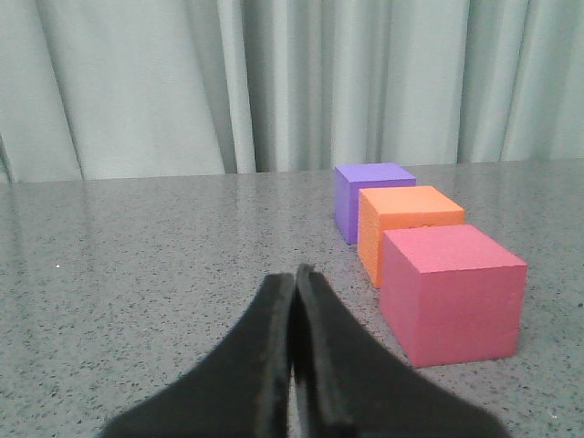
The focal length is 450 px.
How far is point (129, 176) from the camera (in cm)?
64.3
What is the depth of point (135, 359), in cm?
26.0
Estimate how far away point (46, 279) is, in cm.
35.6
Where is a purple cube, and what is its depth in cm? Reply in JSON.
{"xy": [351, 177], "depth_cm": 40.2}
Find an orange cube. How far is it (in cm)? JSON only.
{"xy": [386, 207], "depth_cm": 32.2}
